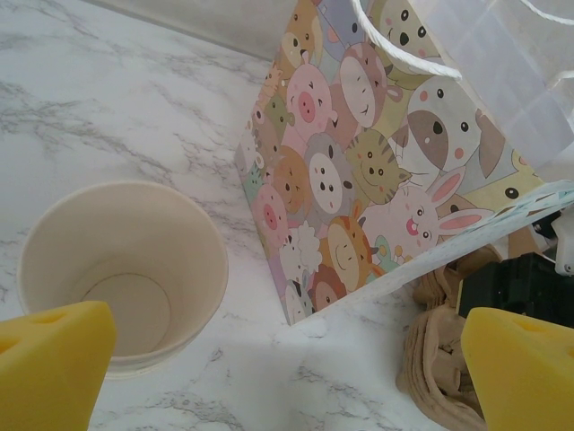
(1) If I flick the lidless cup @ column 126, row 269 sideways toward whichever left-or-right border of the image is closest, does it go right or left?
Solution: left
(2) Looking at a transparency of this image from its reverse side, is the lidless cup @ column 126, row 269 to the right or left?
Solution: right
